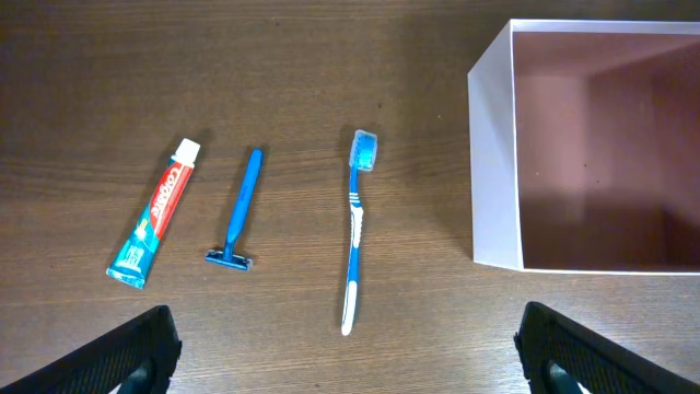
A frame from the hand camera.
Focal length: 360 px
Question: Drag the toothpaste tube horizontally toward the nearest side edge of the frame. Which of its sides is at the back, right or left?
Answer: Right

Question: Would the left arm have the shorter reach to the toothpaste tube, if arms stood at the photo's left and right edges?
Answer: Yes

